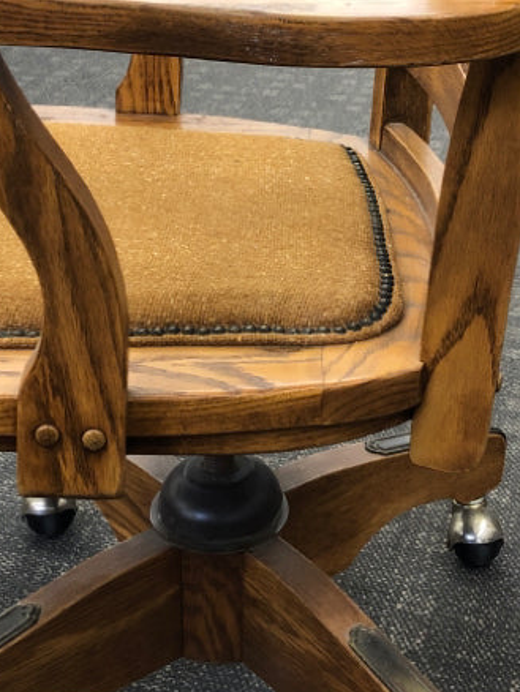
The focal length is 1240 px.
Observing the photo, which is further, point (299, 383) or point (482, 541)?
point (482, 541)

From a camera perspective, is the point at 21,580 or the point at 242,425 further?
the point at 21,580

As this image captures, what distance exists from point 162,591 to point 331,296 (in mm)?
358

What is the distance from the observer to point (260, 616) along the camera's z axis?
1.06 meters

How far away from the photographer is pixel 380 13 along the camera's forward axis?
665 millimetres

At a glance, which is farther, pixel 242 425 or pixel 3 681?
pixel 3 681

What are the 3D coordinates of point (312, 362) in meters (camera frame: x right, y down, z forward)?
(0.03, 0.01, 0.79)

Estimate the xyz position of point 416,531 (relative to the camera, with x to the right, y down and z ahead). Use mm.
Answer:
(173, 201, 1406)

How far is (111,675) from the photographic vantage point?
107cm

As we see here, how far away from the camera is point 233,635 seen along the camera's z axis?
109 cm

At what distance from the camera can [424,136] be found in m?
1.17

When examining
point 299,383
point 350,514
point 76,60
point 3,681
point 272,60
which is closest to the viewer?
point 272,60

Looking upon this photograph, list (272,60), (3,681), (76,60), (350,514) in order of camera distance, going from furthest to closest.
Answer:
(76,60) > (350,514) > (3,681) > (272,60)

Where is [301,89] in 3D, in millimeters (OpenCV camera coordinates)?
(92, -577, 2741)

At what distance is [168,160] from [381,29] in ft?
1.26

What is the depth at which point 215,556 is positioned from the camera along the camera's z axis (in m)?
1.05

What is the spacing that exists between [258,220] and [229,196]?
5 centimetres

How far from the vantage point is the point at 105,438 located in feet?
2.51

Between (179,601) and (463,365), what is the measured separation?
0.39 meters

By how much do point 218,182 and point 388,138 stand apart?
0.79 ft

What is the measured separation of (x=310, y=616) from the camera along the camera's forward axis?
1.01 m

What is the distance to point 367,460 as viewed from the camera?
1.19 m

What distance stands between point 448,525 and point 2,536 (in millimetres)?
488
